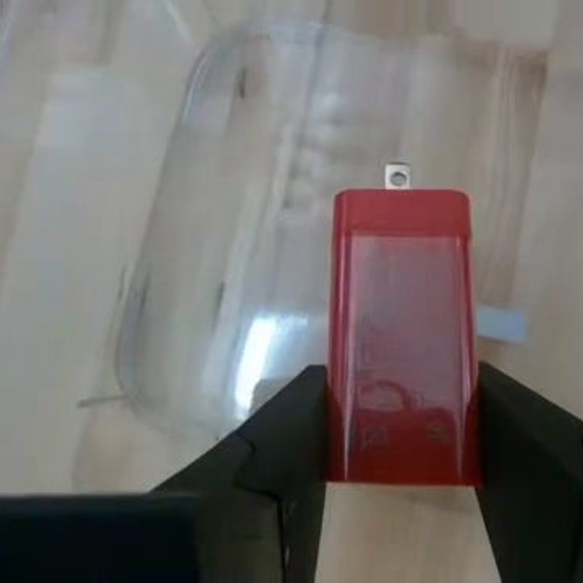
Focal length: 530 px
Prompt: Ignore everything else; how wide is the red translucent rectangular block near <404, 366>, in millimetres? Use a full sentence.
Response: The physical width of the red translucent rectangular block near <404, 366> comes out to 27mm.

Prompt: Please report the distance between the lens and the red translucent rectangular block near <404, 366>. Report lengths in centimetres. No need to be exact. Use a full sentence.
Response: In this image, the depth of the red translucent rectangular block near <404, 366> is roughly 10cm.

